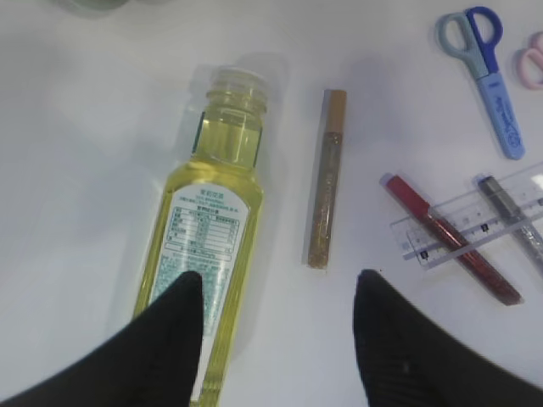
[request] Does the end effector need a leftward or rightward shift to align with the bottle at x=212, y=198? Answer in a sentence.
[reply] With the gripper as reference, the bottle at x=212, y=198 sits to the left.
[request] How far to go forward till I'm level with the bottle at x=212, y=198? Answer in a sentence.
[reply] Along where the gripper points, the separation between its tips and the bottle at x=212, y=198 is 4.6 inches.
